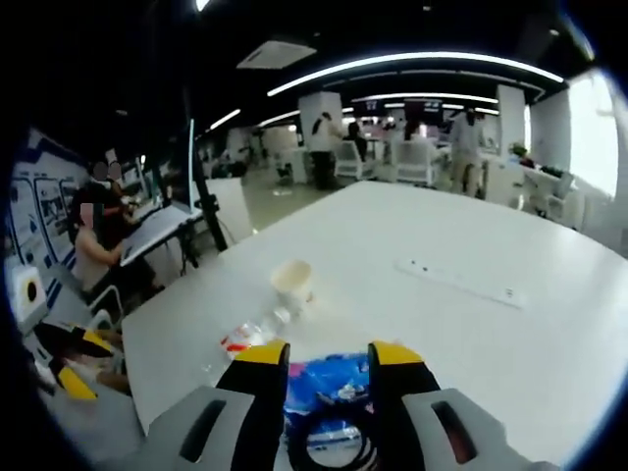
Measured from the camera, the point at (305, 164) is 378 cm away.
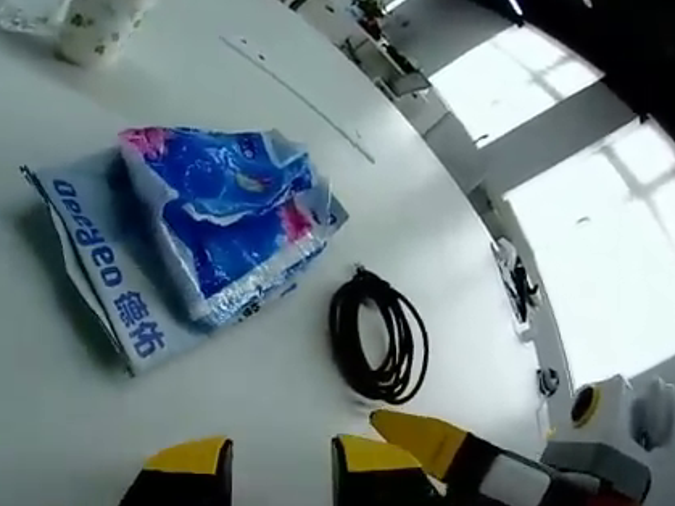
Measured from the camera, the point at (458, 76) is 378 cm away.
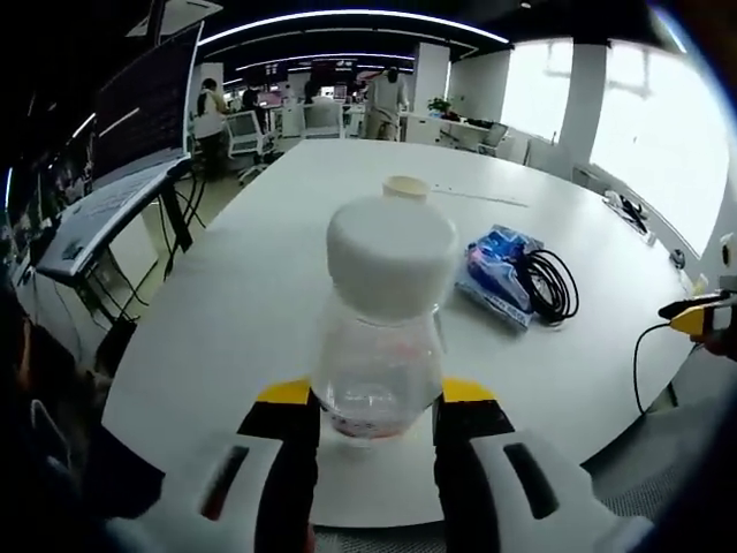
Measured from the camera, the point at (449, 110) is 301 cm away.
